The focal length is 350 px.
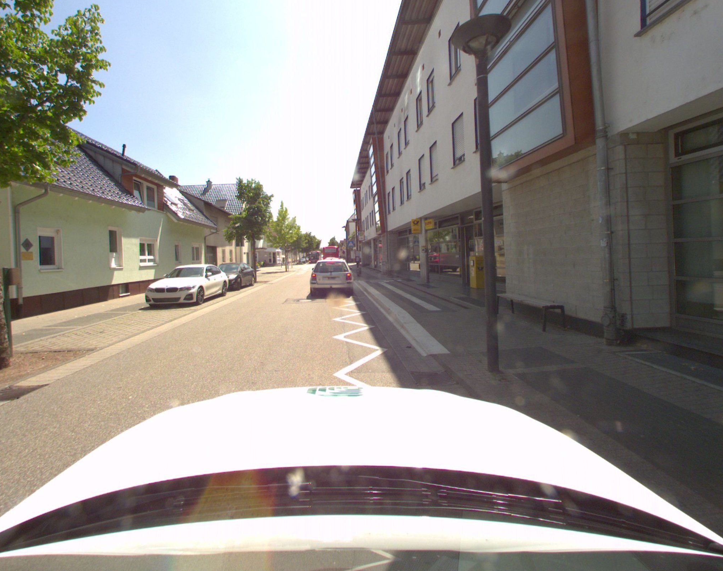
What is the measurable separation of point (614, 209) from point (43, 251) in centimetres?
1535

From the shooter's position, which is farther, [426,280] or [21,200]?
[426,280]

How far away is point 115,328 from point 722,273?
1168cm

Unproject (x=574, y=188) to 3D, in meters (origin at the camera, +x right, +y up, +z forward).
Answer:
(3.58, 1.65, 6.14)

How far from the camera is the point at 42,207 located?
10.3m

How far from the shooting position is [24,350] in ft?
19.9

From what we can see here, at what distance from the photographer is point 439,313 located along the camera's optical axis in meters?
8.23

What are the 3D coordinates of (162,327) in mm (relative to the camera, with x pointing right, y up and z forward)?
(-4927, -1007, 8209)

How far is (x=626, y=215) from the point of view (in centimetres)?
533

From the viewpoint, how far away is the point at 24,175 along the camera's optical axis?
199 inches

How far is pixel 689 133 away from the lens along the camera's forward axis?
5181 mm

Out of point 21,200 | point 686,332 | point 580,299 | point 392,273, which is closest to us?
point 686,332

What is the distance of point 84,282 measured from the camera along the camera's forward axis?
12282mm

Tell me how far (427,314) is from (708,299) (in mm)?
4413

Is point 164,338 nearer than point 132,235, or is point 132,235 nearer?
point 164,338

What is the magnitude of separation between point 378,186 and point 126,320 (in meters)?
19.4

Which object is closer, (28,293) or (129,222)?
(28,293)

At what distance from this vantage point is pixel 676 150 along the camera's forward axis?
5281 millimetres

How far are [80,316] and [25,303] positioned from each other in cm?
174

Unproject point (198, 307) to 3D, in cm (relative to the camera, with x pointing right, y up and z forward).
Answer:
(-557, -73, 1137)

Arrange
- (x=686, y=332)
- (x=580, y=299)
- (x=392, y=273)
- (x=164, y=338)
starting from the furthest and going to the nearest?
(x=392, y=273) > (x=164, y=338) > (x=580, y=299) > (x=686, y=332)

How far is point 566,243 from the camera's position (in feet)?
21.3

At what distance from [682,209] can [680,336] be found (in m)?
1.81
